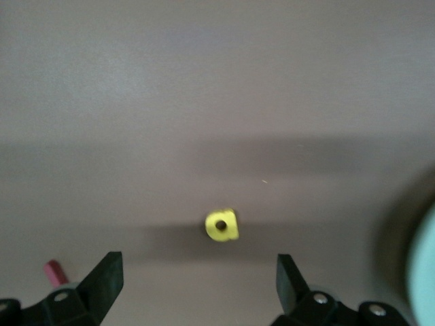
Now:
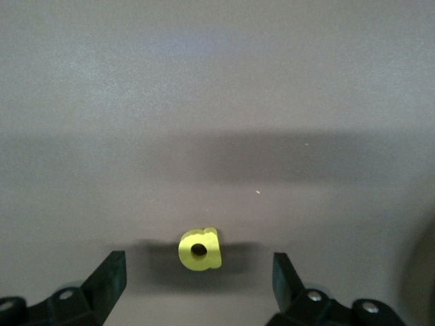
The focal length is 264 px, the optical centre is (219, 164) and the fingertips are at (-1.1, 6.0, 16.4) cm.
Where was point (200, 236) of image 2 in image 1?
[221, 214]
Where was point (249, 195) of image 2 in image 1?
[258, 184]
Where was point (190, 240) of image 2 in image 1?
[214, 217]
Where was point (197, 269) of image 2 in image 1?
[220, 240]
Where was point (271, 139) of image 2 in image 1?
[273, 141]
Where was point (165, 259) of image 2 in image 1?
[194, 232]
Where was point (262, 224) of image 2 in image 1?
[269, 205]
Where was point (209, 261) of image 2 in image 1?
[229, 234]
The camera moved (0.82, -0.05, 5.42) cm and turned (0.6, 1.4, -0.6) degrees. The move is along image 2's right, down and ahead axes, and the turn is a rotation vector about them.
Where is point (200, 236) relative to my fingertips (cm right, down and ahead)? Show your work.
Same point in image 1: (221, 214)
Lens distortion: small
With the camera's turn undone = (221, 214) rotated by (-0.6, -1.4, 0.6) degrees = (214, 217)
Parallax in y = 217 - 236 = -19 px
Pixels from centre = 217 - 164 = 53 px
Depth = (focal length * move down - pixels from centre * move ahead) / parallax = (264 * (-0.05) - 53 * 5.42) / (-19) = (-13.2 - 287.26) / (-19) = -300.46 / (-19) = 15.8 cm
Right of the camera = (x - centre x) * depth / focal length = (200 - 219) * 15.8 / 264 = -1.1 cm
Down from the camera = (y - centre y) * depth / focal length = (236 - 164) * 15.8 / 264 = 4.3 cm
From the fingertips = (right, down, depth) - fingertips = (-1.1, 4.3, 15.8) - (-1.1, 6.0, 16.4) = (0.0, -1.7, -0.6) cm
Is that point where the fingertips would close? maybe
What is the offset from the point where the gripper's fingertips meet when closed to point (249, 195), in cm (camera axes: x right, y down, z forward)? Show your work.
Same point in image 1: (258, 184)
Lens distortion: small
With the camera's turn undone = (258, 184) rotated by (-0.6, -1.4, 0.6) degrees = (251, 187)
Parallax in y = 187 - 195 = -8 px, too small to triangulate
Depth by eye ~ 16.0 cm
Right of the camera = (x - centre x) * depth / focal length = (249 - 219) * 16.0 / 264 = 1.8 cm
Down from the camera = (y - centre y) * depth / focal length = (195 - 164) * 16.0 / 264 = 1.9 cm
From the fingertips = (right, down, depth) - fingertips = (1.8, 1.9, 16.0) - (-1.1, 6.0, 16.4) = (2.9, -4.1, -0.4) cm
Is that point where the fingertips would close? no
